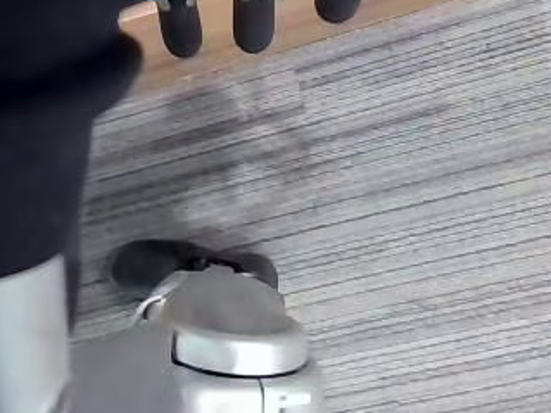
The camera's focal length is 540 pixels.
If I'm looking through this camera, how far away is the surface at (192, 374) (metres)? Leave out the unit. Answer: 0.289
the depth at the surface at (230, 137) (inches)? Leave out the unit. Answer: 26.0
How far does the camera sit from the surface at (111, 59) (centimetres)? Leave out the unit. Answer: 5.8
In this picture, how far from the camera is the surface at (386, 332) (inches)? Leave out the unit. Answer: 26.5
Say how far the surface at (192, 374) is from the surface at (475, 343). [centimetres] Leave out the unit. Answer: 47.0
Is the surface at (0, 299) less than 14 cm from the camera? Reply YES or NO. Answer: YES
